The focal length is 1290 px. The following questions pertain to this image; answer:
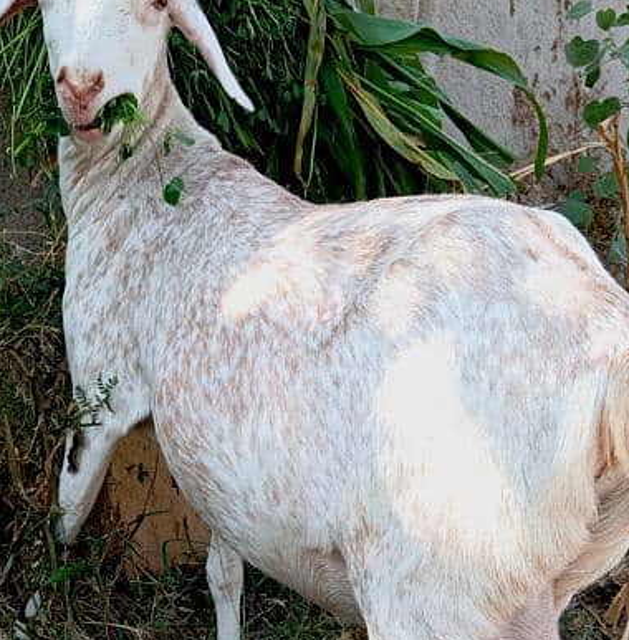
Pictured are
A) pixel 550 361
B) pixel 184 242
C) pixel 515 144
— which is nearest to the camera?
pixel 550 361

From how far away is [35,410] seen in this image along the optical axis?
2.98 meters

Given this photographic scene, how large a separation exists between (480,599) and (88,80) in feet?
4.24

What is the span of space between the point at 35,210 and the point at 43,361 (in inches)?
29.7

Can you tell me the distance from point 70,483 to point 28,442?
181 mm

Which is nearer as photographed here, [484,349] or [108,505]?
[484,349]

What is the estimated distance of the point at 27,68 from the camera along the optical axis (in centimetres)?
305

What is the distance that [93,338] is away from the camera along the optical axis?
2.74 meters

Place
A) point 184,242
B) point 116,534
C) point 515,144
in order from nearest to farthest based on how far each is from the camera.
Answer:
point 184,242, point 116,534, point 515,144

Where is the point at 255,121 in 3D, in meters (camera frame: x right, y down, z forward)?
(-0.15, -0.50, 3.28)

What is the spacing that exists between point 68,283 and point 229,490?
0.81 metres

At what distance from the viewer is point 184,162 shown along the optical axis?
9.54 feet

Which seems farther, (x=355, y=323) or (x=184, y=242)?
(x=184, y=242)

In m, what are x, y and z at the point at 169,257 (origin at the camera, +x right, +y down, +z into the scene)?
(-0.30, -0.13, 2.66)

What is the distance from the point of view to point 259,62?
3.18 m

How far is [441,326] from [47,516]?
1.18 metres

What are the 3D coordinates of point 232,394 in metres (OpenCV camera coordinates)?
(-0.15, 0.13, 2.29)

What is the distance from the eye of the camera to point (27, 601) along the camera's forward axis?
9.50ft

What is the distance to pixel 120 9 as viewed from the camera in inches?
106

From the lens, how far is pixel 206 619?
331cm

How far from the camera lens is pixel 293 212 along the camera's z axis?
2594 mm

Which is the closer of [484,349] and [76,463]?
[484,349]

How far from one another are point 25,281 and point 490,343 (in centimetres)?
151
